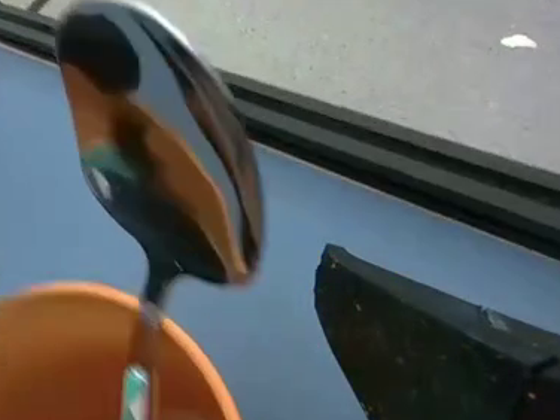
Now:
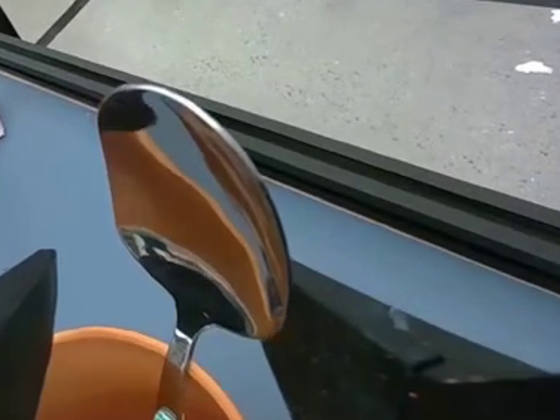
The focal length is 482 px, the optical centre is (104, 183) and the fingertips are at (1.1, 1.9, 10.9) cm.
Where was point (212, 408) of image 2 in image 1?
[188, 368]
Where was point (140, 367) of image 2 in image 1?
[113, 322]
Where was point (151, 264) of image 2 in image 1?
[116, 209]
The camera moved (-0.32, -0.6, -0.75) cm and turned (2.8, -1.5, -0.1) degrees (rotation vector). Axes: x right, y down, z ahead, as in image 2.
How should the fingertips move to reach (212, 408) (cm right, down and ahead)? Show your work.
In image 1: (188, 368)
Lens distortion: small, but the point shifts too little to triangulate reliably
Depth ≈ 9.8 cm
Right of the camera = (x - centre x) × depth / focal length = (212 - 104) × 9.8 / 482 = 2.2 cm
Down from the camera = (y - centre y) × depth / focal length = (408 - 183) × 9.8 / 482 = 4.6 cm
Offset = (right, down, depth) - fingertips = (2.2, 4.6, 9.8) - (1.1, 1.9, 10.9) = (1.1, 2.7, -1.1) cm
Between the fingers? no
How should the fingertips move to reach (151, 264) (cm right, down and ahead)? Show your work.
In image 1: (116, 209)
Lens distortion: small
Without the rotation = (116, 209) rotated by (-2.8, 1.5, 0.1) degrees = (129, 233)
Parallax in y = 233 - 264 = -31 px
Pixels from centre = 233 - 183 = 50 px
Depth = (focal length × move down - pixels from centre × move ahead) / parallax = (482 × (-0.6) - 50 × (-0.75)) / (-31) = (-289.2 - (-37.5)) / (-31) = -251.7 / (-31) = 8.1 cm
Right of the camera = (x - centre x) × depth / focal length = (151 - 104) × 8.1 / 482 = 0.8 cm
Down from the camera = (y - centre y) × depth / focal length = (264 - 183) × 8.1 / 482 = 1.4 cm
Offset = (right, down, depth) - fingertips = (0.8, 1.4, 8.1) - (1.1, 1.9, 10.9) = (-0.3, -0.5, -2.8) cm
Between the fingers? maybe
